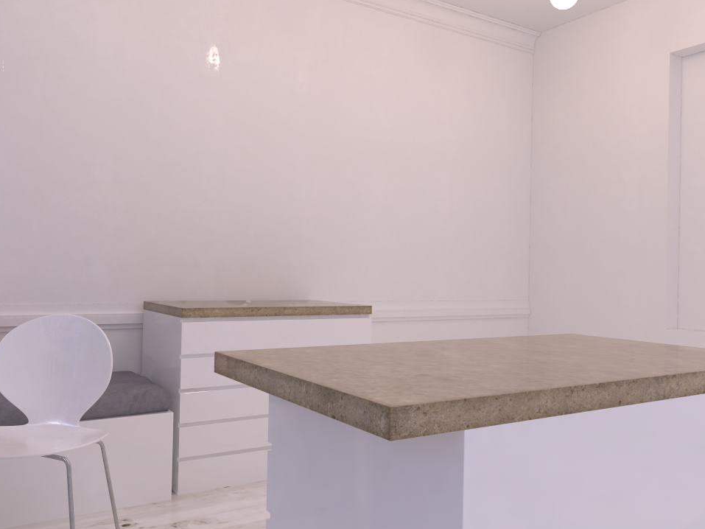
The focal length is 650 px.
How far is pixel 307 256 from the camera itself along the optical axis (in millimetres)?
4092

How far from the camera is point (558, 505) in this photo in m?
1.04

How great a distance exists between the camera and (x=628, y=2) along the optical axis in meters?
4.47

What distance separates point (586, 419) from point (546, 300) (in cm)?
408

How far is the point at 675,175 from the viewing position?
13.9ft

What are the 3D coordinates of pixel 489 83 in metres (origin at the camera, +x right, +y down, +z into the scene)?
(1.03, -1.36, 4.93)

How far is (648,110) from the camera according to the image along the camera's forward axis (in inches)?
170

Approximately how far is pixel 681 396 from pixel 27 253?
3.03 meters

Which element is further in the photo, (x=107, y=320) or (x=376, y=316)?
(x=376, y=316)

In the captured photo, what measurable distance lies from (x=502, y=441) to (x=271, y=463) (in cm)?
66

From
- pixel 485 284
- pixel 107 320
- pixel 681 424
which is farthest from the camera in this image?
pixel 485 284

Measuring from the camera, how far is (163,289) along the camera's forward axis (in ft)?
11.8

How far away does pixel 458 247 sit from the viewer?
476cm

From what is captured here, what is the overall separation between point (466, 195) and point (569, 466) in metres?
3.87

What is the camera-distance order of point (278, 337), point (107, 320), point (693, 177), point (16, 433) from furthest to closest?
point (693, 177) → point (107, 320) → point (278, 337) → point (16, 433)

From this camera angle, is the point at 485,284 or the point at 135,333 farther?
the point at 485,284

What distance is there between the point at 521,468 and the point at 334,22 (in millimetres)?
3723

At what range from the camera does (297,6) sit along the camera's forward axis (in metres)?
4.05

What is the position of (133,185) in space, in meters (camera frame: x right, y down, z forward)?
(-1.18, -0.43, 3.52)

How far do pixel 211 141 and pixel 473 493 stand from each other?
3.15 m

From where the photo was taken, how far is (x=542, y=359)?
139 centimetres

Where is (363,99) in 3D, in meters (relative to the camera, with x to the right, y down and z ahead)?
(0.07, -1.09, 4.32)

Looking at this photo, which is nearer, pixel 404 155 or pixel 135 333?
pixel 135 333
